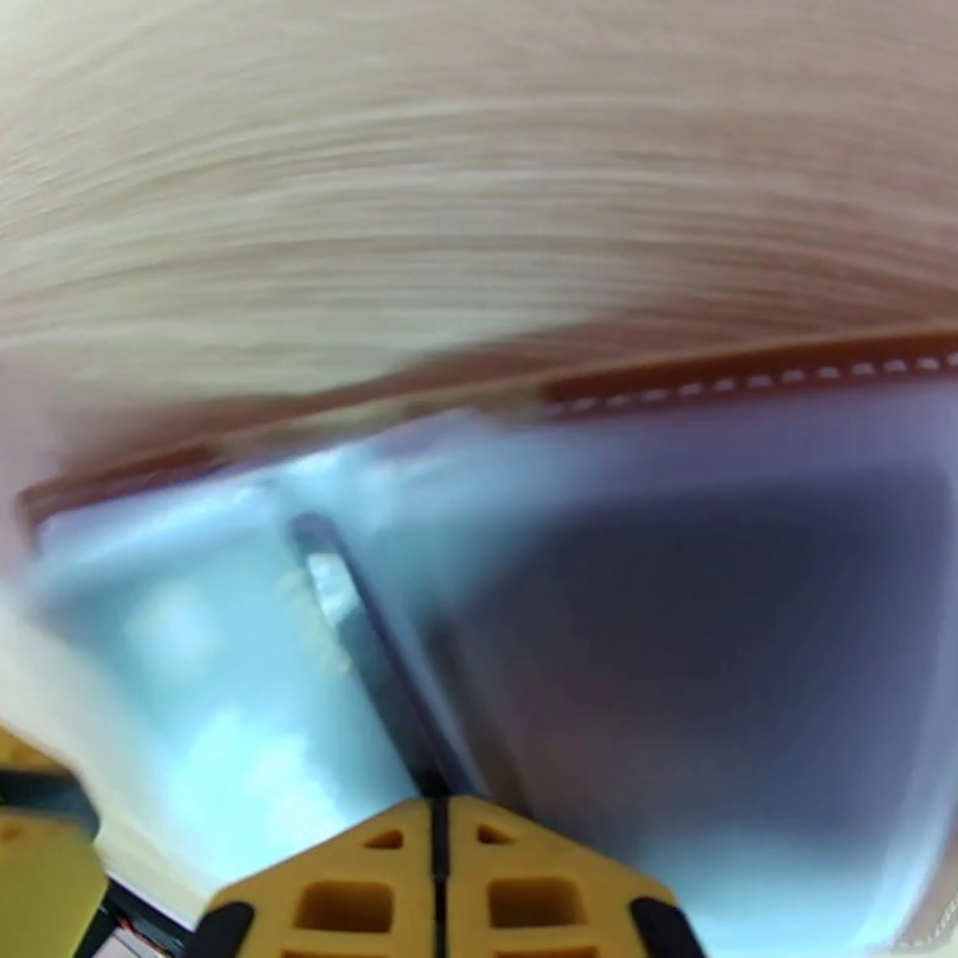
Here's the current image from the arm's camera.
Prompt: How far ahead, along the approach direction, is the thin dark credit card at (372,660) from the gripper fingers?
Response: roughly 0.9 cm

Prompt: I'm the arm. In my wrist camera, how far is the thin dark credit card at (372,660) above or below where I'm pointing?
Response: up: 2.6 cm

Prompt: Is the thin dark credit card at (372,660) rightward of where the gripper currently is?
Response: no

